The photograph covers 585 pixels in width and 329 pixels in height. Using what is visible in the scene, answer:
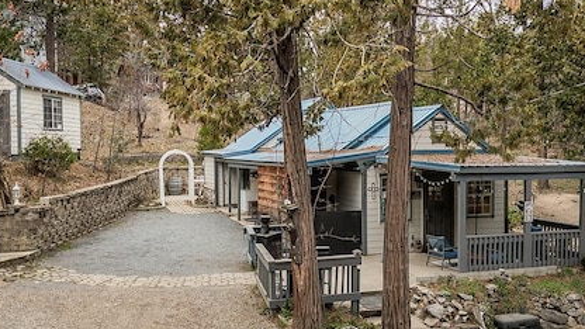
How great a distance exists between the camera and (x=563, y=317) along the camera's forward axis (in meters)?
9.57

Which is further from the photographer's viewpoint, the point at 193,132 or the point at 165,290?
the point at 193,132

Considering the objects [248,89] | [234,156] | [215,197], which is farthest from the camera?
[215,197]

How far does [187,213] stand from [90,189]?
541 centimetres

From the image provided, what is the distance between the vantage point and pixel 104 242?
14347 millimetres

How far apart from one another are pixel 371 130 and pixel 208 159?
1224cm

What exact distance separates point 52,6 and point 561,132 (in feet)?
88.2

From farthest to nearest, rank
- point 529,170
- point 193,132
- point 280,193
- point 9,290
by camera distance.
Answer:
point 193,132 → point 280,193 → point 529,170 → point 9,290

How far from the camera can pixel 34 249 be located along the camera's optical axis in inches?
476

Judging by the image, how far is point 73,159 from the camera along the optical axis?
17.3m

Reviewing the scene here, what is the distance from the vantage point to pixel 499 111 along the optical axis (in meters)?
7.48

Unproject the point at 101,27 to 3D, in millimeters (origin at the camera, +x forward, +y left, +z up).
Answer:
(32385, 12050, 8650)

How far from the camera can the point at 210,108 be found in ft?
18.4

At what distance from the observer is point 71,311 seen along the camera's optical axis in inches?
329

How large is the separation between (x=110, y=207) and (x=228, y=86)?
534 inches

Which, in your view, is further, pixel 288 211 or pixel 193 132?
pixel 193 132

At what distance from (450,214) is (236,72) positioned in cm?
925

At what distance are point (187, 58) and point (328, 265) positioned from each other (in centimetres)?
392

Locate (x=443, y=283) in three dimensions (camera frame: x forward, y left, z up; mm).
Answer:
(10139, -3045, -2398)

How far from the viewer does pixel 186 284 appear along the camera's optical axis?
33.3 feet

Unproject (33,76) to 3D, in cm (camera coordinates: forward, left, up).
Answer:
(1911, 970, 327)

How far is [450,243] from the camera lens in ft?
43.9

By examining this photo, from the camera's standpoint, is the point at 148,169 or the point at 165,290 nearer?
the point at 165,290
